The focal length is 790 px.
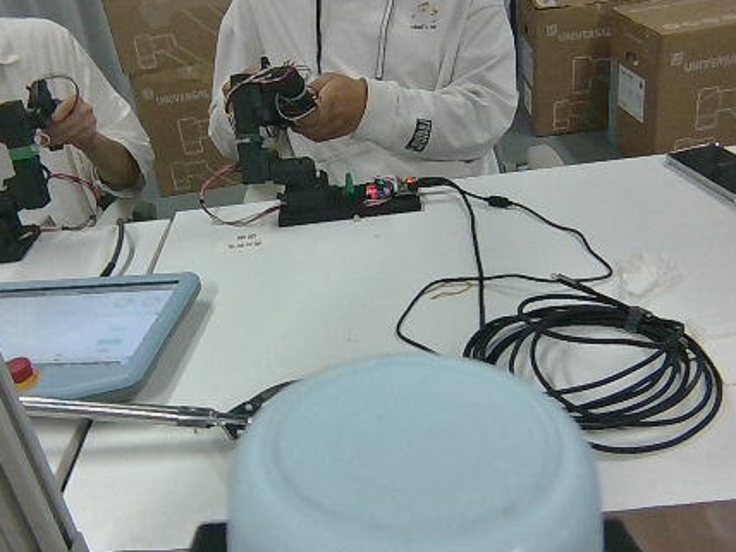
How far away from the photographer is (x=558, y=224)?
0.998 meters

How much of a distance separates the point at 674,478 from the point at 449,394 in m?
0.574

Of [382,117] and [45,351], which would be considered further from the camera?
[382,117]

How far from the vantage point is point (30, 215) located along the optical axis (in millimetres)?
1161

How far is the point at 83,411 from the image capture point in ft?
2.419

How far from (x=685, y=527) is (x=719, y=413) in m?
0.217

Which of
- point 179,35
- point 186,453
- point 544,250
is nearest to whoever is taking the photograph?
point 186,453

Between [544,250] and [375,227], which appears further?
[375,227]

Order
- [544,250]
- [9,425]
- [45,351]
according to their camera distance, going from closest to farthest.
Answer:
[9,425]
[45,351]
[544,250]

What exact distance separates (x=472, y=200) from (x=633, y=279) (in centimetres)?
27.7

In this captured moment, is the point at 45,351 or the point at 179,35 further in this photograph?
the point at 179,35

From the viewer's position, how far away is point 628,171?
1.095 metres

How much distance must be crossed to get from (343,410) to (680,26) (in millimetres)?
2565

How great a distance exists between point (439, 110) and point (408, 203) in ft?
1.129

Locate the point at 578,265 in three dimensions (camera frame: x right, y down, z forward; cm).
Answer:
(24.0, -1.2, 91.2)

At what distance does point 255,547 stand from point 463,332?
728 millimetres

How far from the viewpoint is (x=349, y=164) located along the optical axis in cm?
139.3

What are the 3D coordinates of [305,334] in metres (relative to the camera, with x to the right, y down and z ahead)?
(-0.068, 0.063, 0.862)

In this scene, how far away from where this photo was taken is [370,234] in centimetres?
103.3

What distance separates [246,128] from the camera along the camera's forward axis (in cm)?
107.4

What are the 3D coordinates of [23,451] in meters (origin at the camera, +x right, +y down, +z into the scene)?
(-0.201, 0.102, 0.461)

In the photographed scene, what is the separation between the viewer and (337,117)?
124.7 cm

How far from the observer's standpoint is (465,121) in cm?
138.5
